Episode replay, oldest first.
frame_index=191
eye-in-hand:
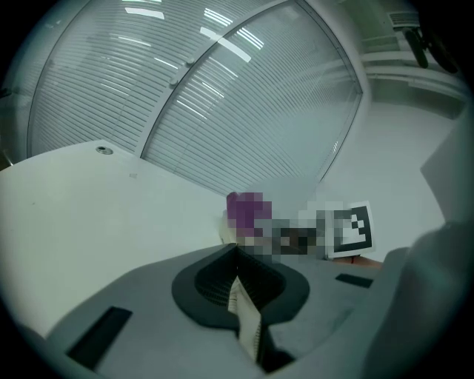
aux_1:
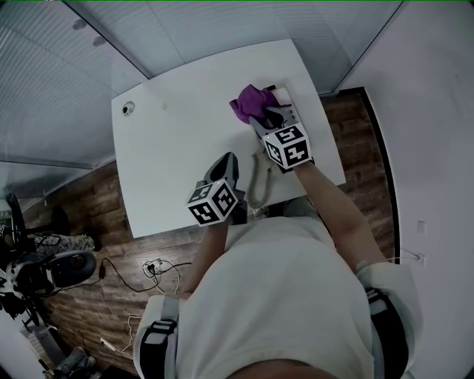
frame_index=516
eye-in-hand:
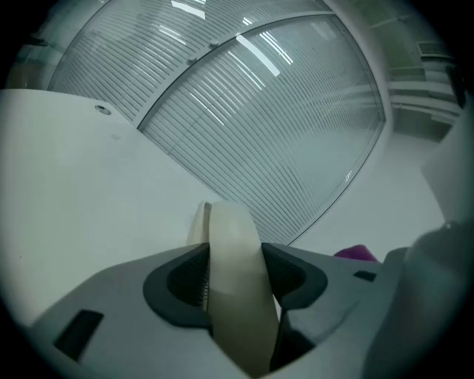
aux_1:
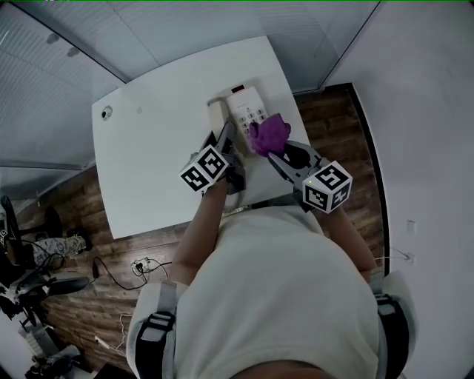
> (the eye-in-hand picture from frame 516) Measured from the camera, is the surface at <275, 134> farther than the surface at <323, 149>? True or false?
False
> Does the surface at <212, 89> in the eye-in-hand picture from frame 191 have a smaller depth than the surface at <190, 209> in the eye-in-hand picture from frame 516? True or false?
False
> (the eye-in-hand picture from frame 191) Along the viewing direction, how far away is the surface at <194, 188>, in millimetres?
483 millimetres
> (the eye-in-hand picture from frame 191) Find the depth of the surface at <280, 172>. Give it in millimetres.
660 millimetres
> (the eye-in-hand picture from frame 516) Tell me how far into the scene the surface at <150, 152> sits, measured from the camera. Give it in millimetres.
314 millimetres
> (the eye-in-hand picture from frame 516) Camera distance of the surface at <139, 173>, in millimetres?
224 millimetres
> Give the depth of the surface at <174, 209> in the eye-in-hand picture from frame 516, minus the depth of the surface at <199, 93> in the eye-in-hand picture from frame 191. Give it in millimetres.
-120 millimetres
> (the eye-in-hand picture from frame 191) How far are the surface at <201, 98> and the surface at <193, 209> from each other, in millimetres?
444 millimetres
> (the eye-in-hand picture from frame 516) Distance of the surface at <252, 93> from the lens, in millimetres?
358 millimetres
